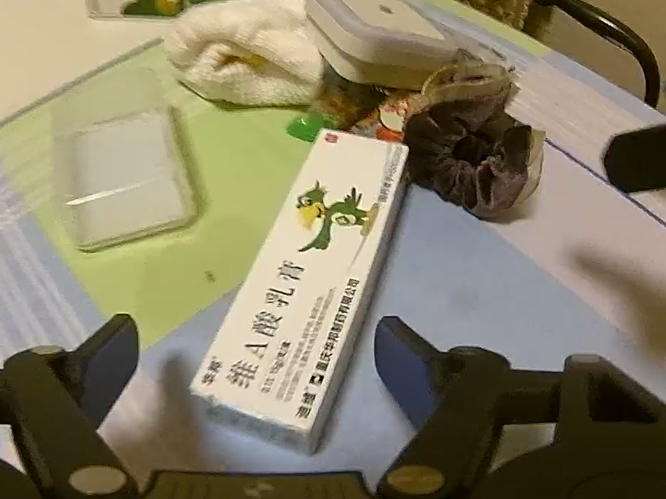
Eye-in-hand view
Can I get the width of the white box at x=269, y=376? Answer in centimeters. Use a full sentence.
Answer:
The real-world width of the white box at x=269, y=376 is close to 4.0 centimetres.
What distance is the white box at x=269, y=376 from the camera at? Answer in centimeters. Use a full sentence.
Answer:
Measured from the camera, the white box at x=269, y=376 is 15.6 centimetres away.
